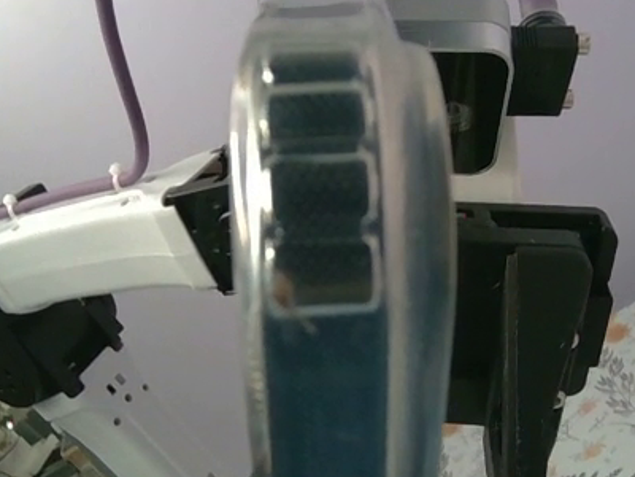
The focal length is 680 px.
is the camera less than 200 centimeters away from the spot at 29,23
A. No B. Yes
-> B
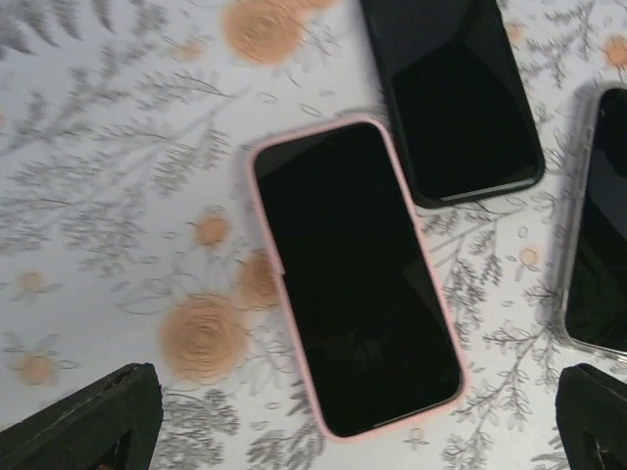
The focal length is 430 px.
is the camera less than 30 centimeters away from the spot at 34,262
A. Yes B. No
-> A
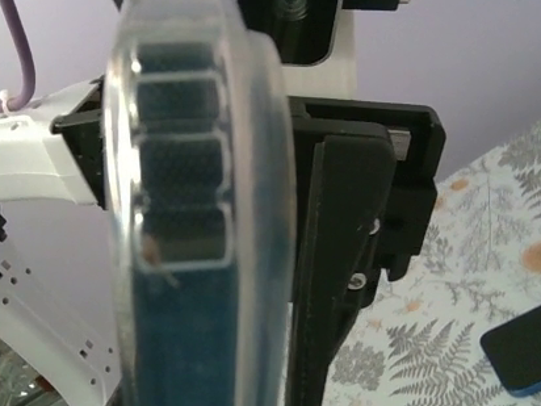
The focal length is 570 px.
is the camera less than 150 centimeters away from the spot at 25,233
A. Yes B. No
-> A
